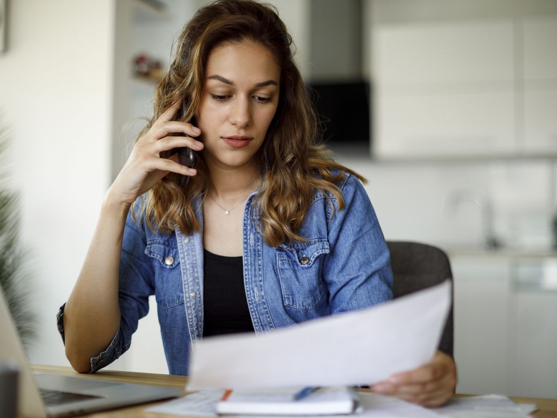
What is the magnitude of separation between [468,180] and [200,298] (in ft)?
9.95

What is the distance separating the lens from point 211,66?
134 cm

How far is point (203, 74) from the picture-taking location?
1.34 metres

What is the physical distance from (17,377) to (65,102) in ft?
8.68

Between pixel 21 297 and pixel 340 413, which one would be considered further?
pixel 21 297

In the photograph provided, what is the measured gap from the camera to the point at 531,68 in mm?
3579

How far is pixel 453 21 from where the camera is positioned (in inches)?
149

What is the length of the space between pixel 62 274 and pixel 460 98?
2.50 meters

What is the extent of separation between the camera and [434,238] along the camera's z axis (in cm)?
403

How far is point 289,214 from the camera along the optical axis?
1329 mm

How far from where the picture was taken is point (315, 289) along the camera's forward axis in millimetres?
1315

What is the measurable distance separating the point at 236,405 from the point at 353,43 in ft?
12.1

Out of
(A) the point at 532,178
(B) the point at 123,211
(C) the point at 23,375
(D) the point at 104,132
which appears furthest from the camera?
(A) the point at 532,178

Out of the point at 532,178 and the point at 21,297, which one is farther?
the point at 532,178

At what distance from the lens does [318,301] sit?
4.34 feet

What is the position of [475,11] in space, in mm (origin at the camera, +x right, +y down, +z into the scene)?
(1324, -1320, 3988)

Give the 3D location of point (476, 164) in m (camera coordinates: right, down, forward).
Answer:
(1.32, -0.30, 3.96)

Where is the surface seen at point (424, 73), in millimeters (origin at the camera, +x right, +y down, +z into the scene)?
(909, -843, 3716)

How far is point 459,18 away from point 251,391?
3.74m

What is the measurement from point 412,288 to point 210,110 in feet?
2.12

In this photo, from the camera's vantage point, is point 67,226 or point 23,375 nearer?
point 23,375

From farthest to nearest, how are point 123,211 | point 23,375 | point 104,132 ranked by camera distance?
point 104,132 > point 123,211 > point 23,375

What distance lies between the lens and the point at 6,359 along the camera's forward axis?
27.3 inches
